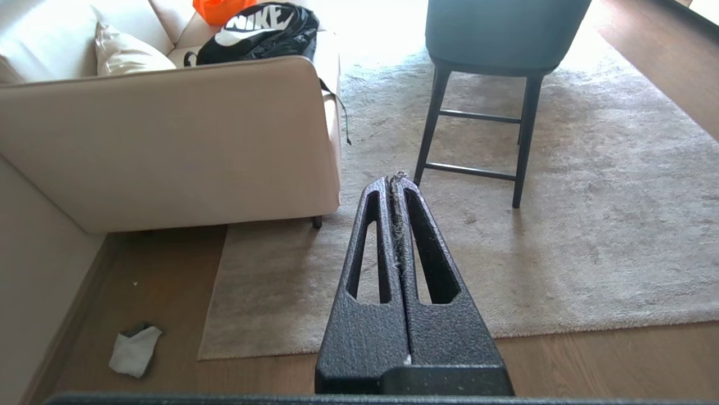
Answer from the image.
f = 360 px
Estimate the camera's range to the floor at [168, 270]. No need to be exact. Answer: ~1.3 meters.
What's the range from the camera to the surface at [692, 375]? No need to be exact. Answer: ~0.9 meters.
Between the surface at [265, 156] and the floor at [168, 270], what's the distance? No need to be exact. Answer: ~0.6 meters.
Does the surface at [208, 262] fall at a range of less than 3 meters from the camera? (Y/N) Answer: Y.
Is the surface at [656, 134] in front of the surface at [200, 54], as seen from the camera? (Y/N) Answer: N.
